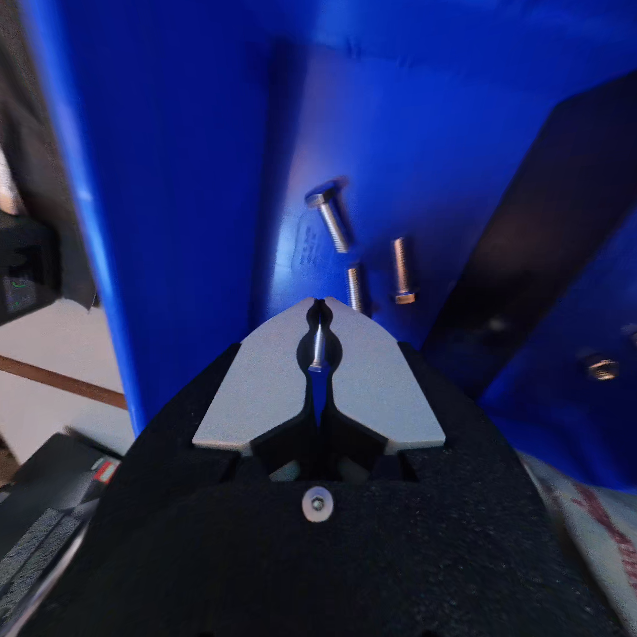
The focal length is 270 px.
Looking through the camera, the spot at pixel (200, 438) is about 0.066 m away.
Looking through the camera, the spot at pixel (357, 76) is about 0.125 m away.
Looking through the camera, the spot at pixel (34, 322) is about 0.252 m away.
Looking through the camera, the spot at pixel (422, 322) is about 0.182 m away.
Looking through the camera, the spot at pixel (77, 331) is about 0.248 m away.
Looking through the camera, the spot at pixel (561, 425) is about 0.205 m away.
